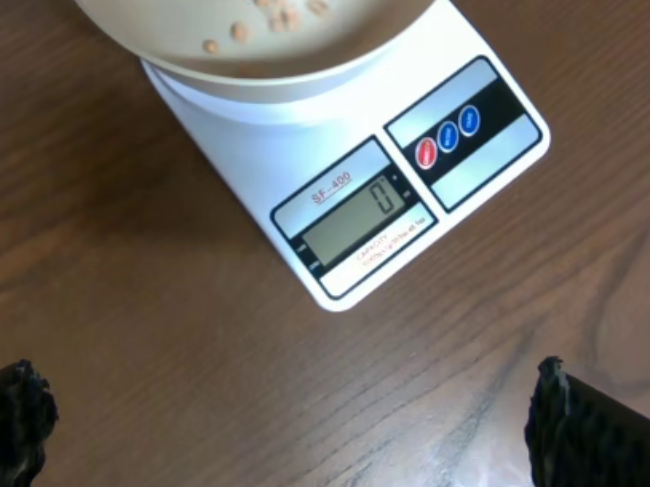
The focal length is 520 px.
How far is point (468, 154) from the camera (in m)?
0.266
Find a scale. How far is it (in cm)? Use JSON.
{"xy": [374, 160], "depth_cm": 26.1}
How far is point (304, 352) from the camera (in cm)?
26.5
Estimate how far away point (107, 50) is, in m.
0.290
